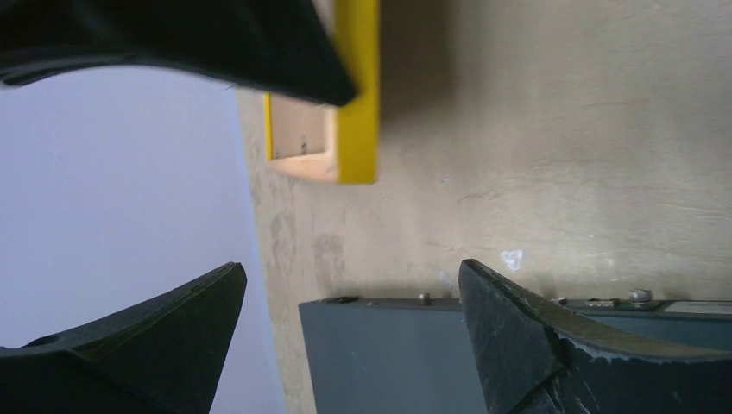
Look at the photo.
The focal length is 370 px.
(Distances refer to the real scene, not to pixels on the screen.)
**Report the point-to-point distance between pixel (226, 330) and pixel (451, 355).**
178 mm

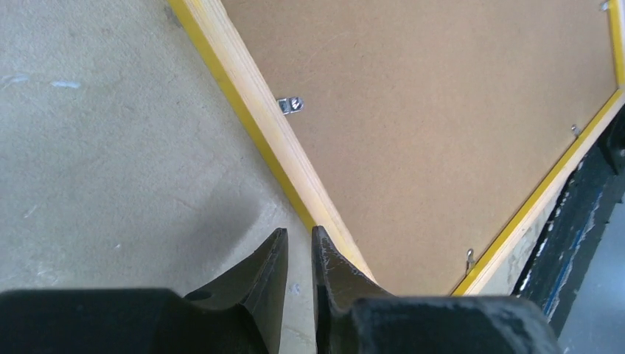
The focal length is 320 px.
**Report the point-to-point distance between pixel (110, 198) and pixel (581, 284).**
505 mm

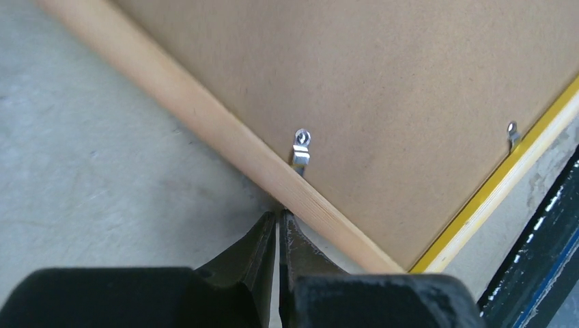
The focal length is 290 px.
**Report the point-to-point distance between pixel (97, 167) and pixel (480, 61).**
201 mm

